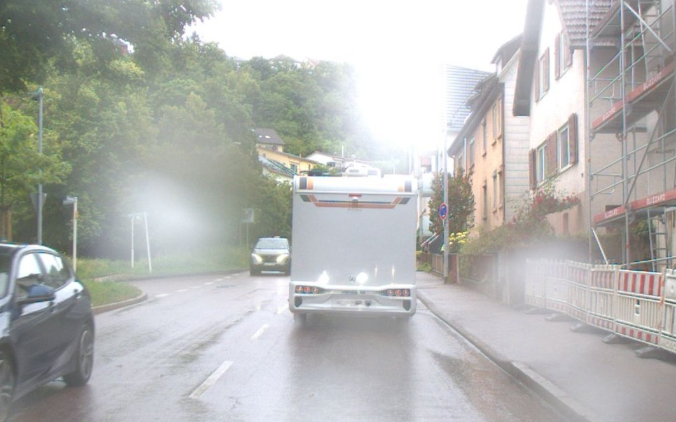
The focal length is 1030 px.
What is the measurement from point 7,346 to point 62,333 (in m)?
1.16

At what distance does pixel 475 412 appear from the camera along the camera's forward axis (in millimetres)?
9447

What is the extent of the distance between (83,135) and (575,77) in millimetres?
36961

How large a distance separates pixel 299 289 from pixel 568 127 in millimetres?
13607

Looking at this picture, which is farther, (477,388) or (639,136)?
(639,136)

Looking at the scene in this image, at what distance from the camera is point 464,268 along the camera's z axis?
112ft

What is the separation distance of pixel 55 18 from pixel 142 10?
1.52 metres

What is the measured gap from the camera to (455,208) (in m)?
44.8

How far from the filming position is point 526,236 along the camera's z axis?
26.9m

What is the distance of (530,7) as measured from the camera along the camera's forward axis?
3346 centimetres

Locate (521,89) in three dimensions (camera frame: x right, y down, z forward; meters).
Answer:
(6.27, -3.97, 35.30)

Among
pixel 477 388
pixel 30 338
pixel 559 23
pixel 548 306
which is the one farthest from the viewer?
pixel 559 23

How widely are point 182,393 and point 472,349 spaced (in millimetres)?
5944

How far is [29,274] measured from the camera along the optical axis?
9205 millimetres

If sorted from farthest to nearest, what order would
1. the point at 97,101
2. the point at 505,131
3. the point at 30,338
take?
the point at 97,101, the point at 505,131, the point at 30,338

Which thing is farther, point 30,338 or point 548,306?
point 548,306

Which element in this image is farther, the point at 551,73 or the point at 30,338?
the point at 551,73

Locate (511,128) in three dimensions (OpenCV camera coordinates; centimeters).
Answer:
(682, -309, 4065)

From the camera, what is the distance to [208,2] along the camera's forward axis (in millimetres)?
14005

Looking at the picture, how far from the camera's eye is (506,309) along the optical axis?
22.6 metres

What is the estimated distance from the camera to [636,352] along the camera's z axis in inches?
529

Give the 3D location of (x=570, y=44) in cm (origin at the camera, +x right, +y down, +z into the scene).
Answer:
(607, -414, 2710)

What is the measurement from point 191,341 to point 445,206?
2357 centimetres
